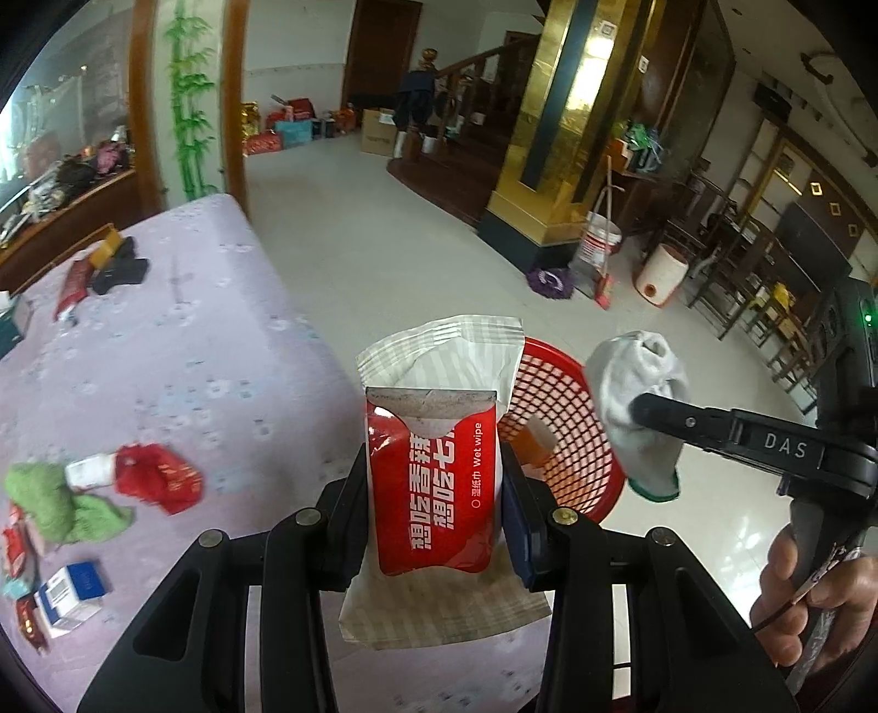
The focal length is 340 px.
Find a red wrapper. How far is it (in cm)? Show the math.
Pixel: (431, 486)
Edges: (372, 489), (494, 489)
Span in pixels = 494 - 372 = 122 px
Physical span ≈ 3.5 cm
Depth = focal length * physical span / span in pixels = 340 * 3.5 / 122 = 9.8 cm
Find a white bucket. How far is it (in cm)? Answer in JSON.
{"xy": [663, 273], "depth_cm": 190.6}
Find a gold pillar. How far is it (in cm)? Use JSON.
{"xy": [547, 211], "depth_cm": 162.7}
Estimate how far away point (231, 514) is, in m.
0.207
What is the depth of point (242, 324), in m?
0.326
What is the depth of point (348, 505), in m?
0.082
